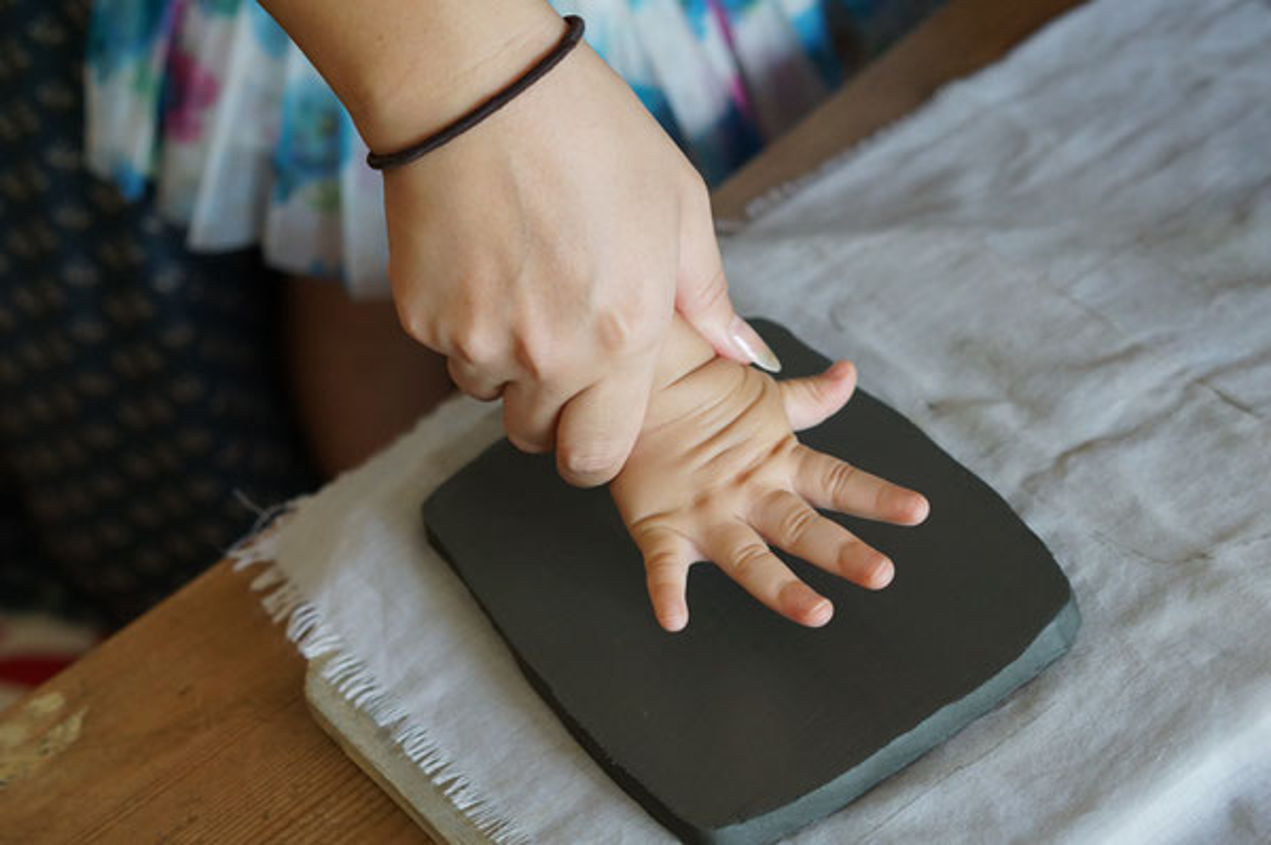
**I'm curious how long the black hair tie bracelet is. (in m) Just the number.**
0.056

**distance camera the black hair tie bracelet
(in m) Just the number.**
0.421

